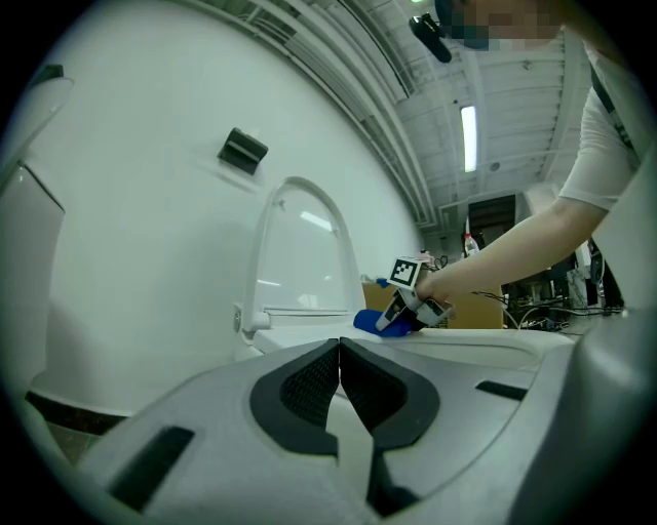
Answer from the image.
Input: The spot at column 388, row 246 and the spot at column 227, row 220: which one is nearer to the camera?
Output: spot at column 227, row 220
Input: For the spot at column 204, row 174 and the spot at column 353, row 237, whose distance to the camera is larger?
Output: spot at column 353, row 237
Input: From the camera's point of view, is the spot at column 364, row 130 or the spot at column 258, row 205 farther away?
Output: spot at column 364, row 130
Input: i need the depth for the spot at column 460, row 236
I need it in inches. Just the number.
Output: 137.5
